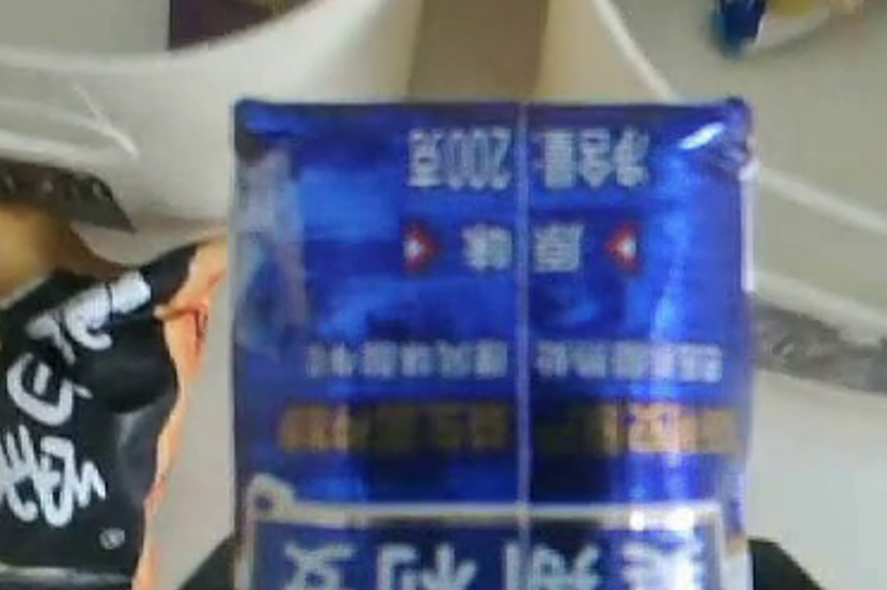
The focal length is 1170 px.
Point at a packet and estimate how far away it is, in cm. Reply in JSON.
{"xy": [496, 347], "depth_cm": 8.6}
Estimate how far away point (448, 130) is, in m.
0.089
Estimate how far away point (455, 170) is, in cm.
8.8
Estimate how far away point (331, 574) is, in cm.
8.4
